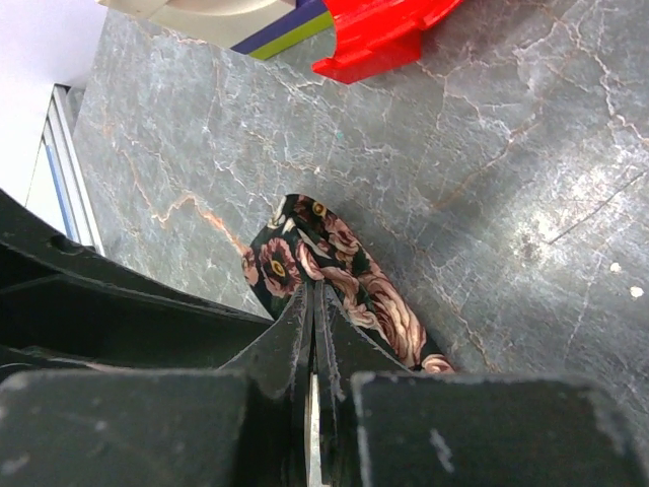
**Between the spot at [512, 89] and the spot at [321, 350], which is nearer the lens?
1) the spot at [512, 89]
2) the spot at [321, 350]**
2

